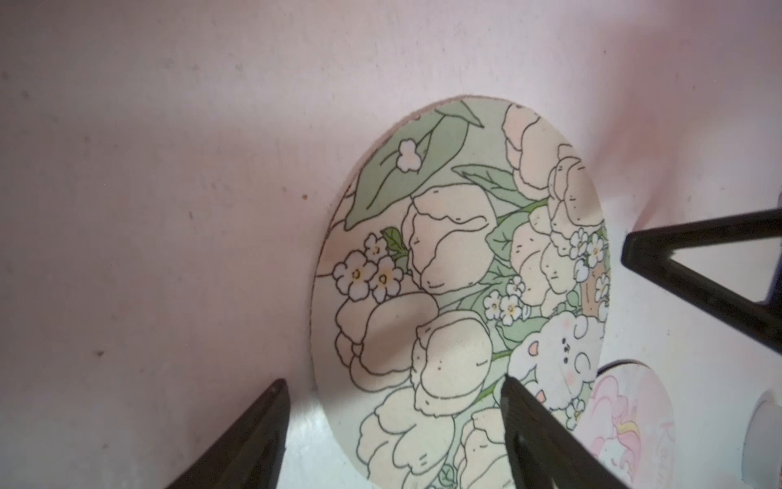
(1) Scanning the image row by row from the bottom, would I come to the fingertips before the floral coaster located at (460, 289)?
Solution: Yes.
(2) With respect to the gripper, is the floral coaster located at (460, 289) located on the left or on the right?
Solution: Right.
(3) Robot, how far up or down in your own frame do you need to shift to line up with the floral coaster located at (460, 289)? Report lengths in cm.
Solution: That's 1.4 centimetres up, gripper frame.
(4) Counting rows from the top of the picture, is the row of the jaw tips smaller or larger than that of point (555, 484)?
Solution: The row number is smaller for the jaw tips.
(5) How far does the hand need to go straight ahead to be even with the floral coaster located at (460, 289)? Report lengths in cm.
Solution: Looks like 3.9 centimetres.
